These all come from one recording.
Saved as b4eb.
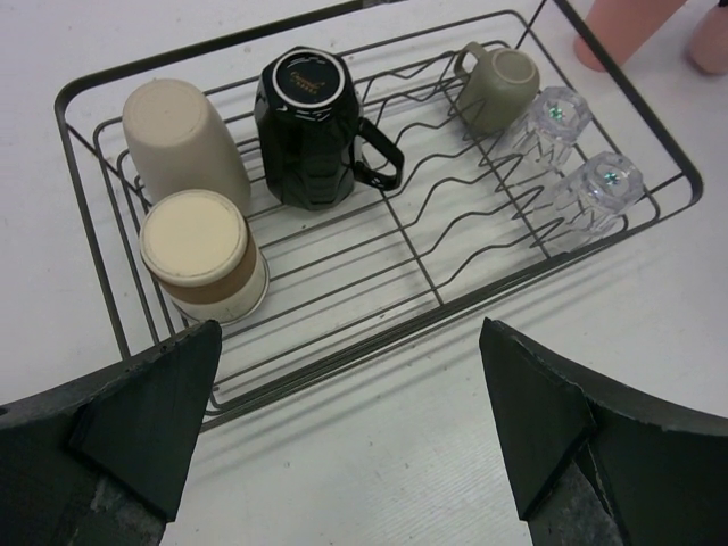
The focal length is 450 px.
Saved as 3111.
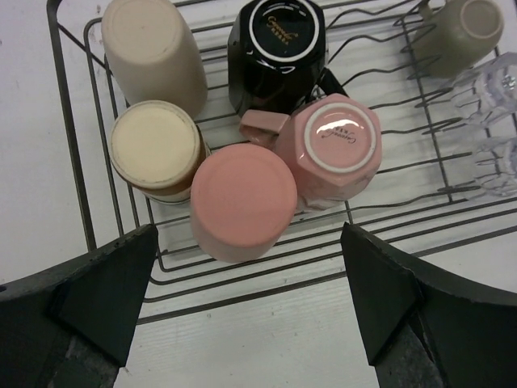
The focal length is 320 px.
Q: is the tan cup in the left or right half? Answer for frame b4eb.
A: left
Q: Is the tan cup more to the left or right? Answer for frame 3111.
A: left
